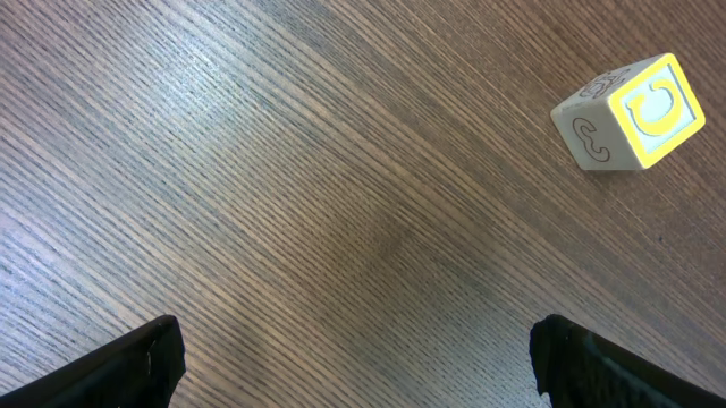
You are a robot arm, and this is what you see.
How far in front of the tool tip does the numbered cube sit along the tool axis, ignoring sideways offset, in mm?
about 57 mm

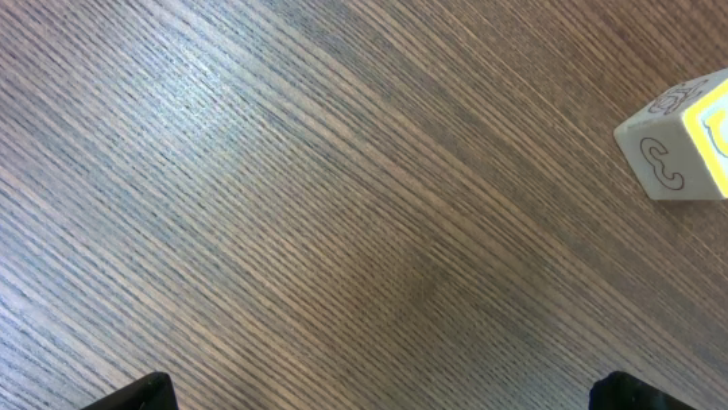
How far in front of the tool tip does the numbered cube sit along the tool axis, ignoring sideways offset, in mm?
about 57 mm

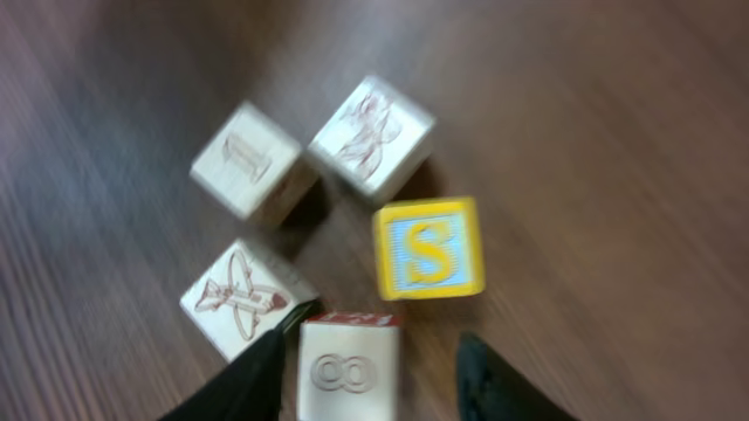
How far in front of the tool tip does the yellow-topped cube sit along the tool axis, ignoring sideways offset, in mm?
about 30 mm

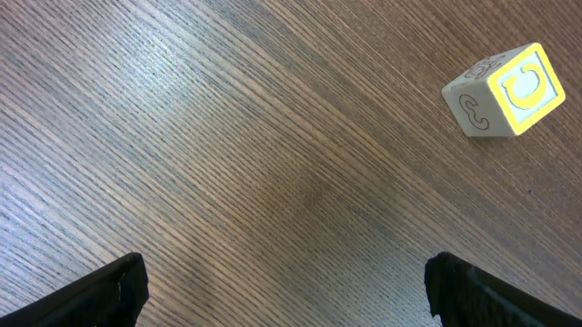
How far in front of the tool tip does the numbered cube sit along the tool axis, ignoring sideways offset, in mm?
about 57 mm

